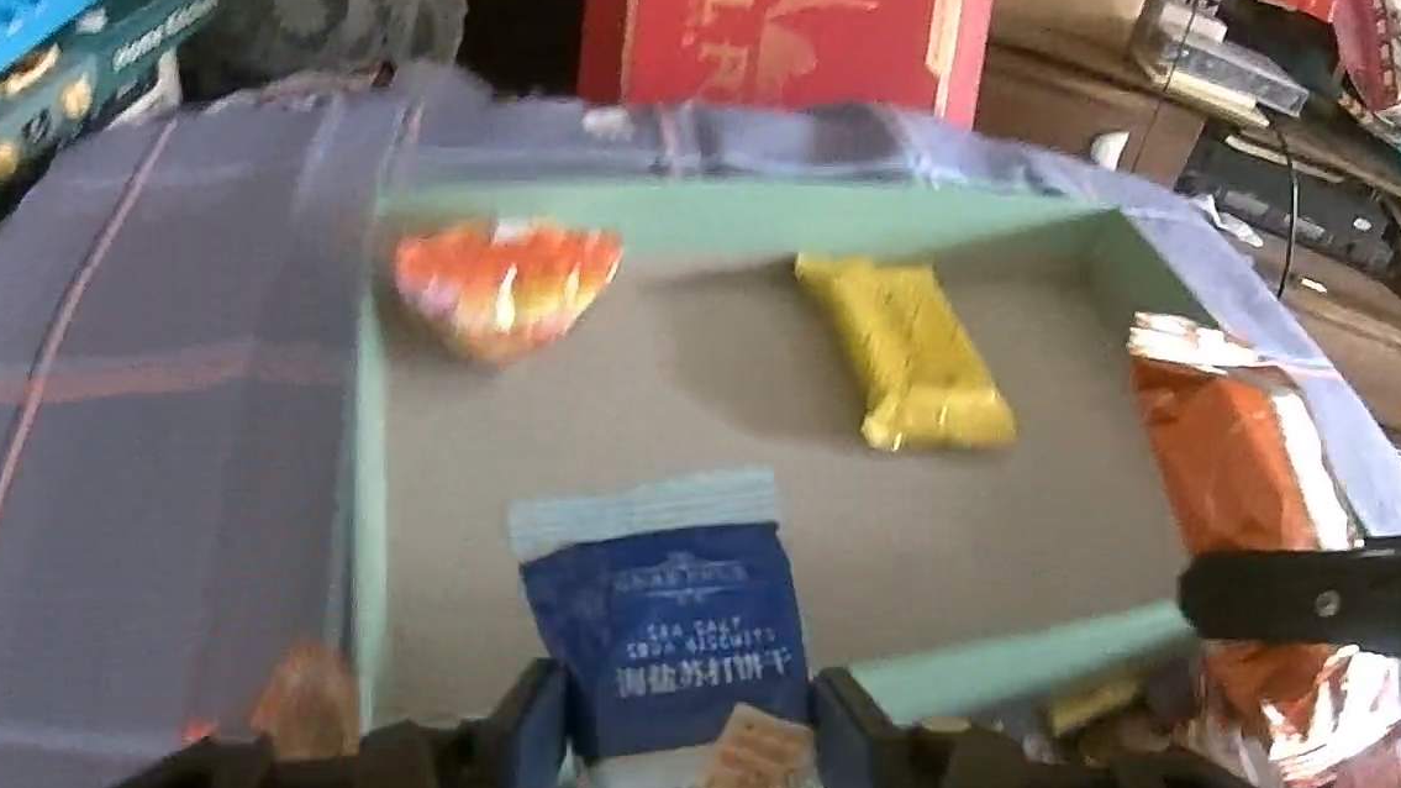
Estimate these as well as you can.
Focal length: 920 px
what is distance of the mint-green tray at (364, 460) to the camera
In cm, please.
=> Roughly 28.7 cm.
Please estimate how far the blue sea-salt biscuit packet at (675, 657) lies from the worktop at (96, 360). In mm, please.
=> Roughly 339 mm.
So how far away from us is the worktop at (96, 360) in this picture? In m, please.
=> Roughly 0.351 m.
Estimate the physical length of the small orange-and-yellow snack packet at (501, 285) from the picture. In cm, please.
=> Roughly 7.7 cm.
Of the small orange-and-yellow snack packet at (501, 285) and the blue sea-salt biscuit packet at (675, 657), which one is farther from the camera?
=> The small orange-and-yellow snack packet.
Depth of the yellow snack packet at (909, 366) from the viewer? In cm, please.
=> Roughly 37.7 cm.
